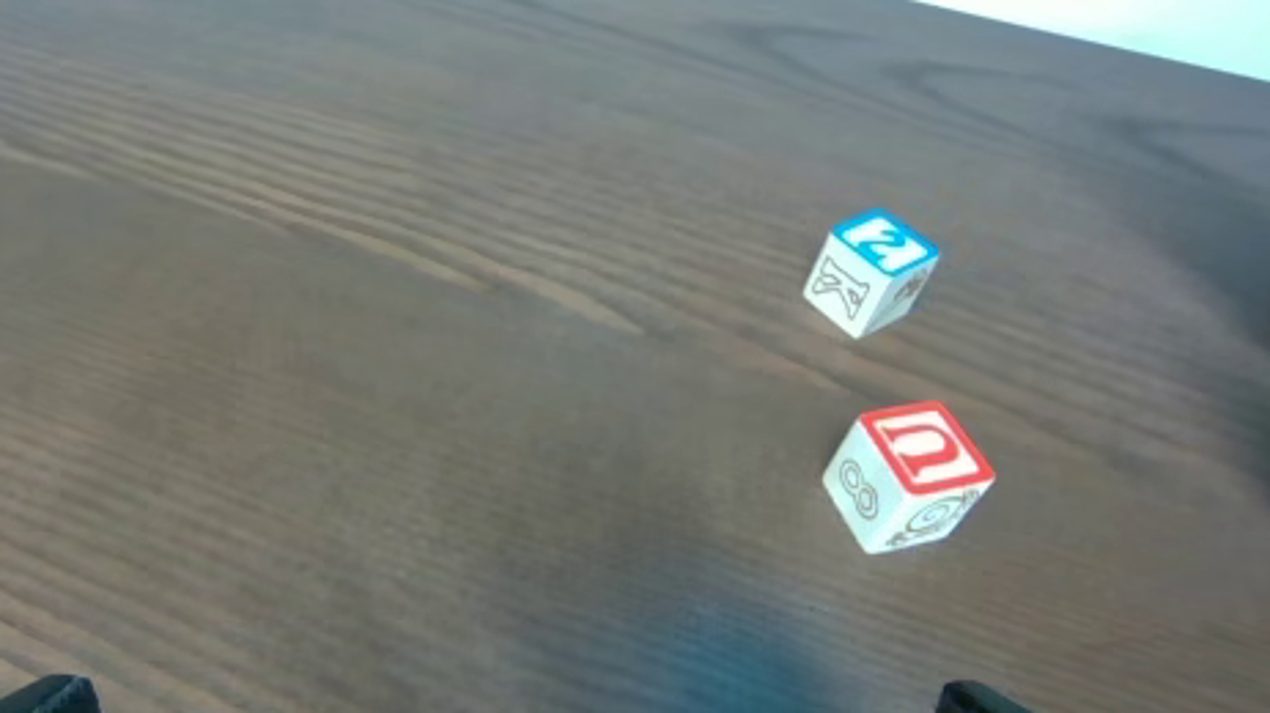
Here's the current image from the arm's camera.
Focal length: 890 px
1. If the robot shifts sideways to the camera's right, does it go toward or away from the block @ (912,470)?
Toward
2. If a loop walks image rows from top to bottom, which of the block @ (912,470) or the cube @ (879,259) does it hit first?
The cube
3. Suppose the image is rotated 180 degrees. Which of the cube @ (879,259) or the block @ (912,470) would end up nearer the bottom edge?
The cube
